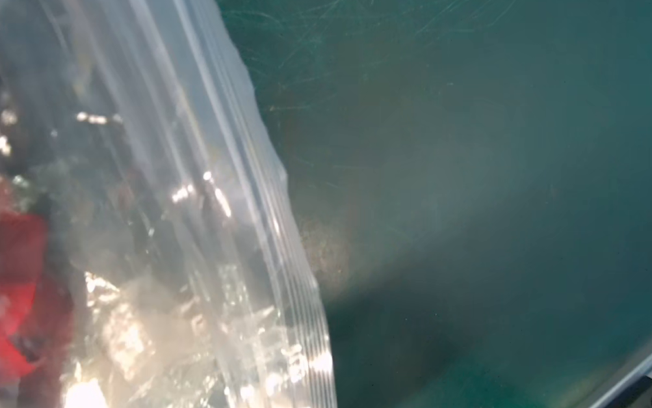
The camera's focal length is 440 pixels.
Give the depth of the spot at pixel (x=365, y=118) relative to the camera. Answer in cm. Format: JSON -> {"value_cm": 19.8}
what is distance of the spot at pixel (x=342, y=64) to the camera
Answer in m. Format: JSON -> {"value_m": 0.183}
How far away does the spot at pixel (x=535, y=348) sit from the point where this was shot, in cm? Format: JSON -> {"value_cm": 32.7}
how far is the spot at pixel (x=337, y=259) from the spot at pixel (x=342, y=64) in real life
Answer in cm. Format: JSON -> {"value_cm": 8.5}
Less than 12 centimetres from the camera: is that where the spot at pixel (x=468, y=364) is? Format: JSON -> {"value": false}
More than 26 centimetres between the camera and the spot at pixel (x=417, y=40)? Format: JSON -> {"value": false}
